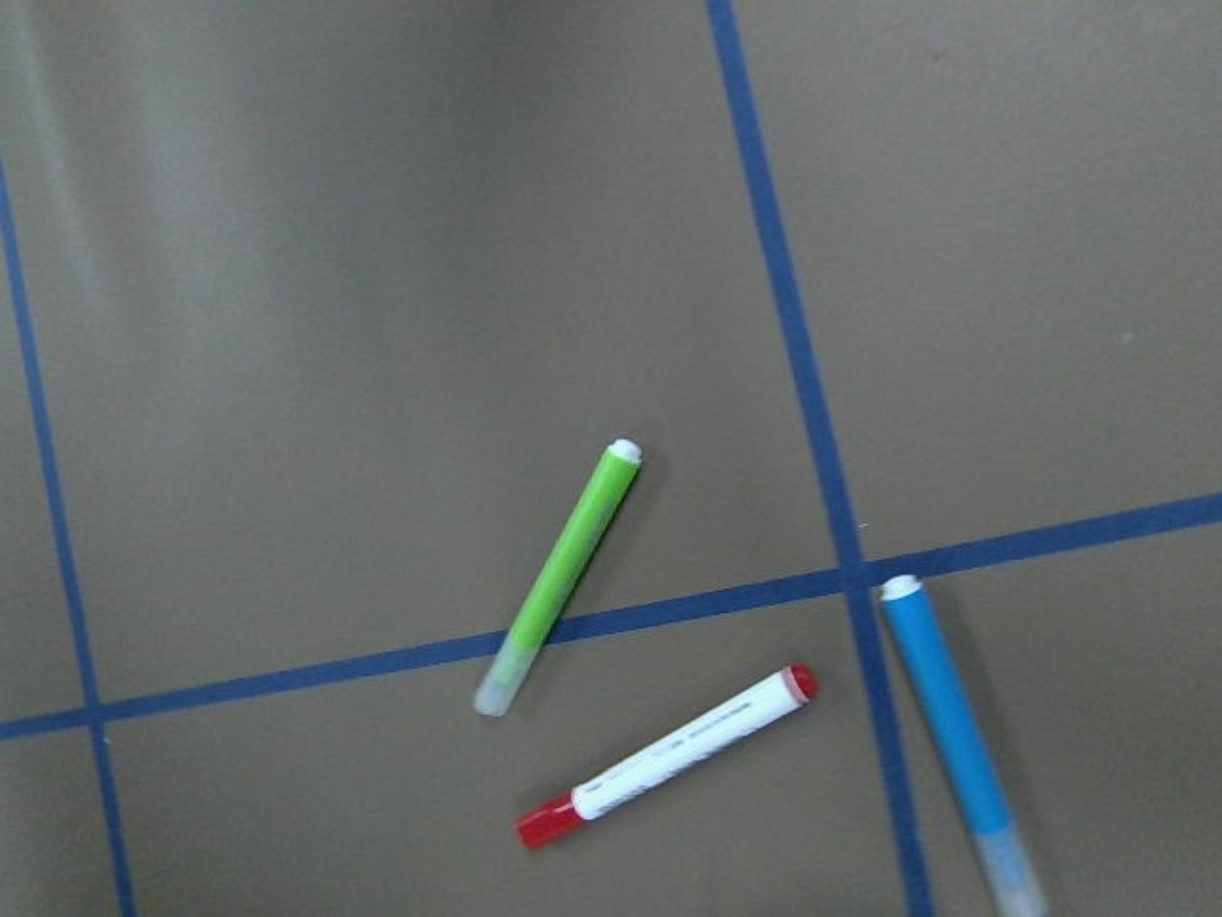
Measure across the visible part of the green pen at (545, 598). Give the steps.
Real span: about 14.2 cm
Edge pixels: (483, 714), (631, 442)
Span in the image = sqrt((631 - 483)^2 + (714 - 442)^2) = 310 px
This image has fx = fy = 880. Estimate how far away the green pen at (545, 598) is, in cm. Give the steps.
Depth = focal length * real span / span in the image = 880 * 14.2 / 310 = 40.3 cm
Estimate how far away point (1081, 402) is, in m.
0.33
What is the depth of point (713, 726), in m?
0.35
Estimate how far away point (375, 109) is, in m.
0.41
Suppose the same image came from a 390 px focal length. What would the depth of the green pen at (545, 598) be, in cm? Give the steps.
Depth = focal length * real span / span in the image = 390 * 14.2 / 310 = 17.9 cm
